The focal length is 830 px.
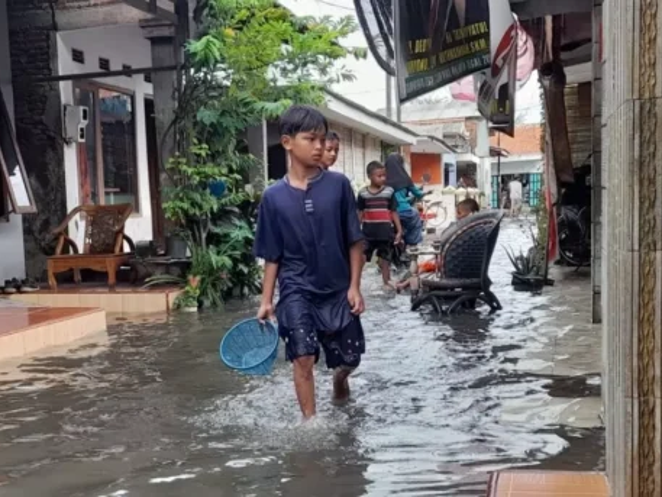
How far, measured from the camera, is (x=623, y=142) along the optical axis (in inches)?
94.3

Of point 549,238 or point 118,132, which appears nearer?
point 549,238

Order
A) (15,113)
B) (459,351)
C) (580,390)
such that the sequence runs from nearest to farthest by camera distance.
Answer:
(580,390) < (459,351) < (15,113)

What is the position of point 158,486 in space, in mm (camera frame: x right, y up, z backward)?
(-751, -1035, -3567)

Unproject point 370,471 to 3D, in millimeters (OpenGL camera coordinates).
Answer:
(174, -997, -3700)

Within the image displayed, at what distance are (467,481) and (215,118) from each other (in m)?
6.92

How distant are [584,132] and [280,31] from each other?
18.1 ft

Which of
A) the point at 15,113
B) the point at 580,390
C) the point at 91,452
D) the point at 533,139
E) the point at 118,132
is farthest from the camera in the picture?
the point at 533,139

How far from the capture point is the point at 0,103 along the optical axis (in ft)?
34.0

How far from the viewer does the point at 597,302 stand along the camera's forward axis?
697 centimetres

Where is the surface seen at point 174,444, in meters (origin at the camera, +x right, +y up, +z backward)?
(-0.80, -1.00, -4.19)

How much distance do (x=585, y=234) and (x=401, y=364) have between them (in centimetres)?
645

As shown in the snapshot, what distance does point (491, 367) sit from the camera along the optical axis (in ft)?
18.9

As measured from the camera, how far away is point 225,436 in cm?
430

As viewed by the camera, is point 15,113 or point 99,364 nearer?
point 99,364

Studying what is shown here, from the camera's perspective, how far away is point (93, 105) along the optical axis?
12.4 m

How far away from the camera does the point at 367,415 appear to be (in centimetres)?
464

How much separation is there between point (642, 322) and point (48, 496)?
8.16 feet

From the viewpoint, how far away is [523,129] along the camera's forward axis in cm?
4692

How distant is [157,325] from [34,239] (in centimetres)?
381

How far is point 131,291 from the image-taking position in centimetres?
953

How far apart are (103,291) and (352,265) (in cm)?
581

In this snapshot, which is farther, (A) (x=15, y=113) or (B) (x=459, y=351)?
(A) (x=15, y=113)
